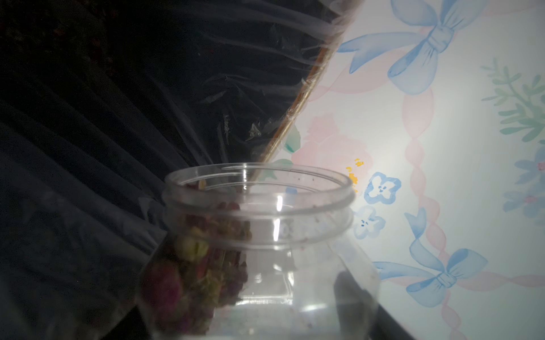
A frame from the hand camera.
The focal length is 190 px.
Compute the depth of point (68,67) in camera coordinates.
18.0 cm.
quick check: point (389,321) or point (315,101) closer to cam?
Going with point (389,321).
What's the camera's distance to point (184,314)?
6.9 cm, roughly.
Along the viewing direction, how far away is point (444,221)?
Approximately 34.4 cm.
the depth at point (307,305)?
Somewhere near 6.8 cm.
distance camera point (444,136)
Somewhere near 30.9 cm.
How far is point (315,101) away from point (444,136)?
About 21.4 cm, straight-line.
